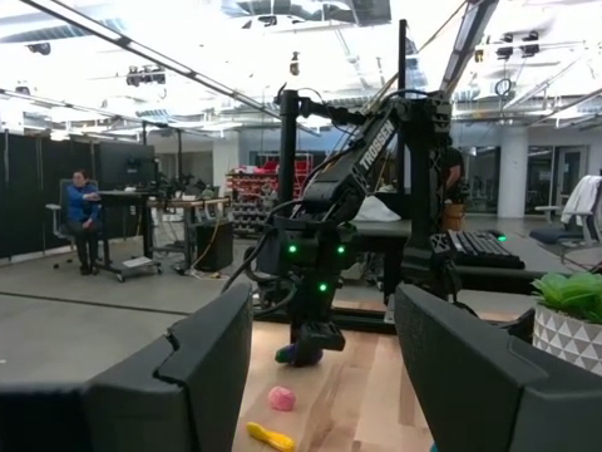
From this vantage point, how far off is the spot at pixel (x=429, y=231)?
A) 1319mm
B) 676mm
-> B)
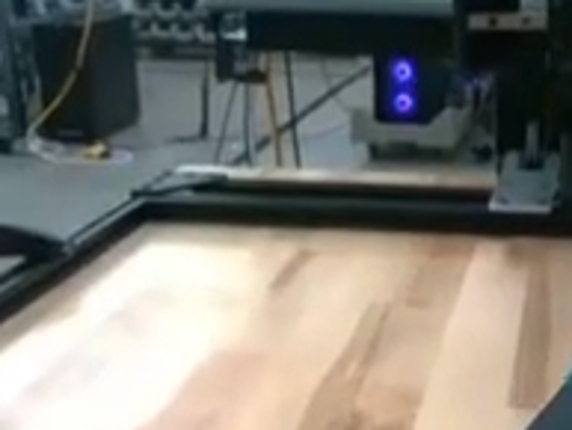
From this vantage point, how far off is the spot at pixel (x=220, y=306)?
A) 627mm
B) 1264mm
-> A)
